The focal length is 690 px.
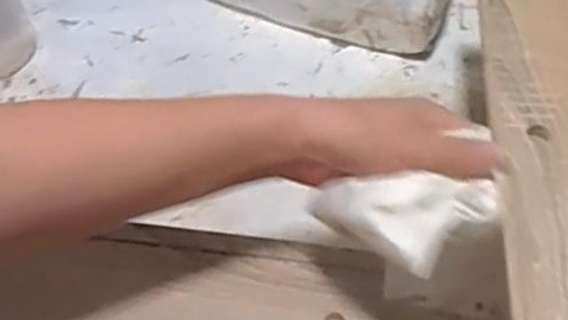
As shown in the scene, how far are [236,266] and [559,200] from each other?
22.0cm

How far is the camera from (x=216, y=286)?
48.0 cm

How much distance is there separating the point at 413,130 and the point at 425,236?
0.063 m

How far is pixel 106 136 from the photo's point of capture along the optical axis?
14.32 inches

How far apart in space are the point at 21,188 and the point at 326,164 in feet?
0.513

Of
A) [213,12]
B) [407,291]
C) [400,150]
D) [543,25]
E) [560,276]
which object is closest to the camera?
[560,276]

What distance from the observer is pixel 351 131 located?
39.2cm

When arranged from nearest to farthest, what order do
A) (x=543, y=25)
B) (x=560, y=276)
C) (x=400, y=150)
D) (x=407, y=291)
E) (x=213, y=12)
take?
(x=560, y=276) < (x=400, y=150) < (x=543, y=25) < (x=407, y=291) < (x=213, y=12)

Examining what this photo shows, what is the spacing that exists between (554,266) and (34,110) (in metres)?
0.278

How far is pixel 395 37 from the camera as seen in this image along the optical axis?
25.97 inches

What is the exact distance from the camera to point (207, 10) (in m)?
0.741

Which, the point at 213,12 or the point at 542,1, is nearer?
the point at 542,1

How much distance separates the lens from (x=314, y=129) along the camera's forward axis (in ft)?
1.270

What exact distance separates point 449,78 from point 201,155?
369 millimetres

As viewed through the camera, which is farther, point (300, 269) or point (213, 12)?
point (213, 12)

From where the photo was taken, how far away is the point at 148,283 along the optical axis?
1.591 feet

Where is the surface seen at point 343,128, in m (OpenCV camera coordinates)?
(0.034, -0.018, 0.391)

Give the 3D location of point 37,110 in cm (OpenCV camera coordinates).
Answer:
(-12.1, -2.5, 36.1)

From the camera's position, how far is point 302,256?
487mm

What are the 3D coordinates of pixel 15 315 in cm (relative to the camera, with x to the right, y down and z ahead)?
(-17.2, 10.0, 48.4)

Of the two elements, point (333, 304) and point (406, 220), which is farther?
point (333, 304)

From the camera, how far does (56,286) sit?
494 millimetres

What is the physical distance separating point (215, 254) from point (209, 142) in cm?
13.7
